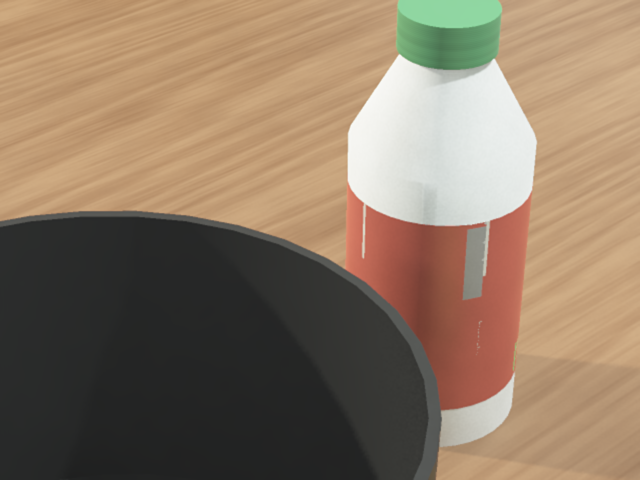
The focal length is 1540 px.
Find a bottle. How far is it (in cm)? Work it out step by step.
Position in the image: (447, 204)
Opposite edges: (347, 219), (528, 225)
Size in the image = √((528 − 347)² + (225 − 219)²) = 181 px
Physical size ≈ 5.5 cm
Depth = focal length × physical size / size in the image = 1540 × 5.5 / 181 = 46.8 cm
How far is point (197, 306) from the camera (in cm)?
43.7
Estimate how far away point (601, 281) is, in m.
0.58
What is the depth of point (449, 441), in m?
0.49
